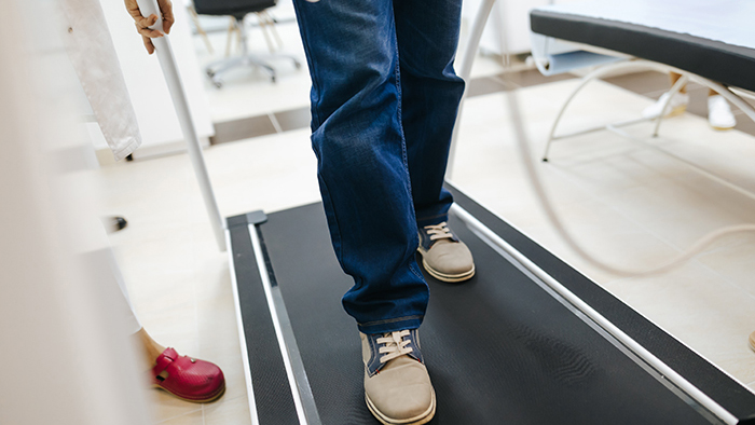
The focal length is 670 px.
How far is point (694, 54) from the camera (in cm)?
180.0
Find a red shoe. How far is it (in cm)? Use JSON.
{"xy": [188, 378], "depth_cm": 161.1}
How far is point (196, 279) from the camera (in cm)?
214.1
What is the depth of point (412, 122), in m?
1.73
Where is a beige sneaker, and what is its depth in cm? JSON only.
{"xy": [444, 254], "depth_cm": 179.7}
